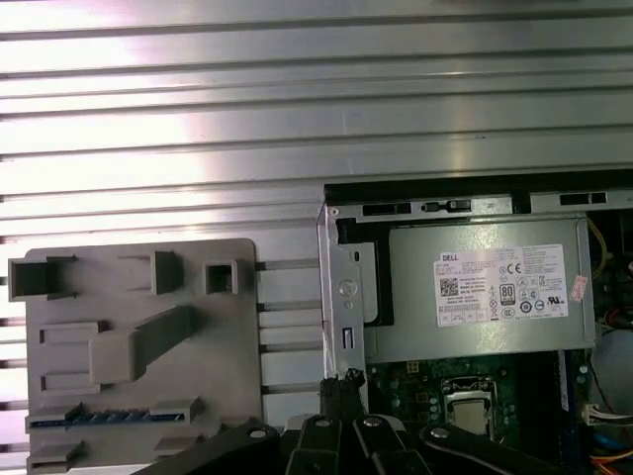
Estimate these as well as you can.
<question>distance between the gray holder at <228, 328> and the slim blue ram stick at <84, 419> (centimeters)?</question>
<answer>The distance is about 14.8 centimeters.</answer>
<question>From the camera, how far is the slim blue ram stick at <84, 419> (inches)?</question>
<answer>Around 13.6 inches.</answer>
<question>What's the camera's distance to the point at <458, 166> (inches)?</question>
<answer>Looks like 15.1 inches.</answer>
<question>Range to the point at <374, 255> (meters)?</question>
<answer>About 0.213 meters from the camera.</answer>
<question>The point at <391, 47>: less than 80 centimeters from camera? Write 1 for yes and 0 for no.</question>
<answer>1</answer>
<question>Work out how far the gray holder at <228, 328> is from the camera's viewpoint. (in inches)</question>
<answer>The camera is 14.6 inches from the gray holder at <228, 328>.</answer>
